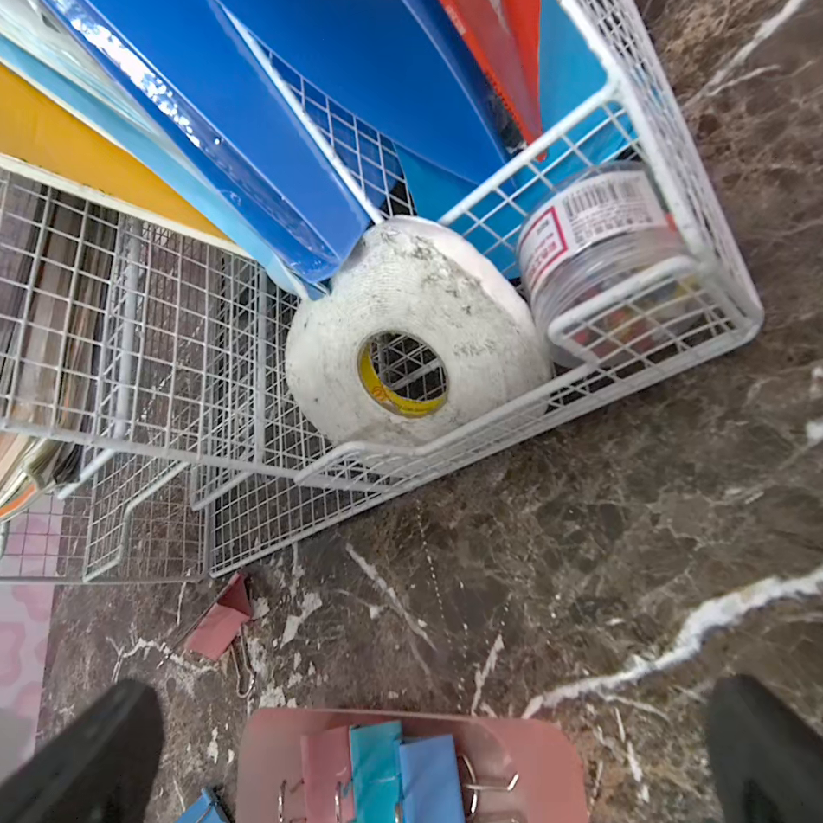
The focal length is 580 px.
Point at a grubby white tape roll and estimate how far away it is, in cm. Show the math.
Pixel: (459, 352)
Edge pixels: (356, 248), (451, 430)
Span in pixels = √((451 − 356)² + (430 − 248)²) = 205 px
True span ≈ 8.1 cm
Distance = focal length × true span ÷ span in pixels = 580 × 8.1 ÷ 205 = 22.9 cm
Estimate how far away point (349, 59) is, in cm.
21.7
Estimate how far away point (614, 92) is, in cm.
17.5
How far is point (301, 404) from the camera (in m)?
0.272
